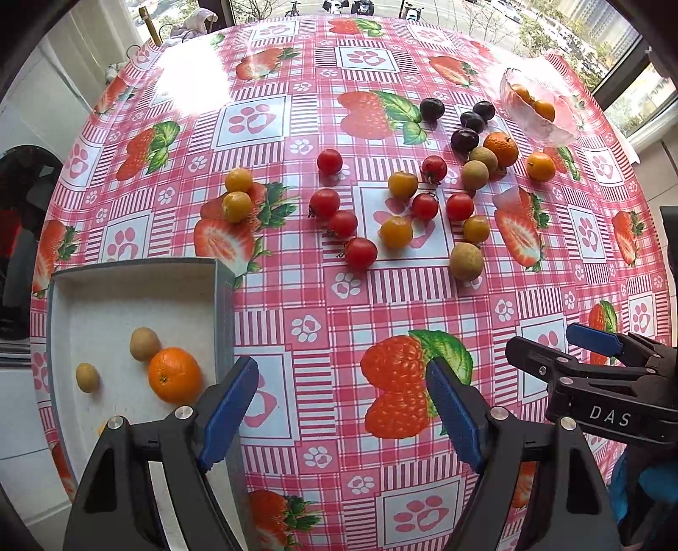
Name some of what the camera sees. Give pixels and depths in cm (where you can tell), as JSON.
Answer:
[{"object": "glossy pink checked oilcloth", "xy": [339, 296], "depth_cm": 18.9}, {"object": "grey felt tray", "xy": [224, 305], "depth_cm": 16.1}, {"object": "glass bowl", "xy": [540, 108]}]

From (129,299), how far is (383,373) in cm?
22.1

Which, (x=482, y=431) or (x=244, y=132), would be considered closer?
(x=482, y=431)

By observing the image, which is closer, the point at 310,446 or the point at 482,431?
the point at 482,431

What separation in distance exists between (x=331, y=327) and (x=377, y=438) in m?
0.09

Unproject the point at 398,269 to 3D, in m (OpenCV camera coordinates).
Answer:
(0.044, -0.015, 0.195)

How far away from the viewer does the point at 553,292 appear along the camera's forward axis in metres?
0.20

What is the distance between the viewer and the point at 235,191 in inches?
7.41

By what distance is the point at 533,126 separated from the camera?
0.21m

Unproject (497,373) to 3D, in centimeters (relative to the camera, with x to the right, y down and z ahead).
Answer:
(13.2, 7.1, 18.4)

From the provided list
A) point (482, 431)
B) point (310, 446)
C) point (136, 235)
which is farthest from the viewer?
point (136, 235)

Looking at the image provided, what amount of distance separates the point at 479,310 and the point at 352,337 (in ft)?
0.35

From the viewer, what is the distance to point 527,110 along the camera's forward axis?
7.60 inches

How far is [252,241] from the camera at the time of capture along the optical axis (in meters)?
0.20

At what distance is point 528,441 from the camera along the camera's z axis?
2.12 inches

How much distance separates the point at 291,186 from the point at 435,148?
145 mm

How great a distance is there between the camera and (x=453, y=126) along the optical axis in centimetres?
22.8

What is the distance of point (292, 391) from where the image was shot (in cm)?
17.6
